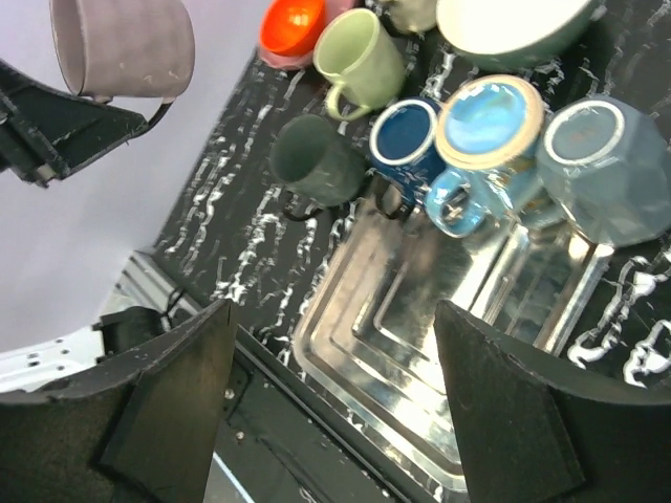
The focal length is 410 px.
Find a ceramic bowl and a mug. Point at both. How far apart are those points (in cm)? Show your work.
Ceramic bowl: at (520, 34), depth ≈ 37.2 cm
Mug: at (350, 46), depth ≈ 51.8 cm
Gap across the image ≈ 16.4 cm
Depth gap = 51.8 - 37.2 = 14.6 cm
Straight-line distance = sqrt(gap across the image^2 + depth gap^2) = sqrt(16.4^2 + 14.6^2) = 22.0 cm
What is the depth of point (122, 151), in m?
0.684
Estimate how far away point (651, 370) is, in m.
0.313
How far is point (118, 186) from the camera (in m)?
0.704
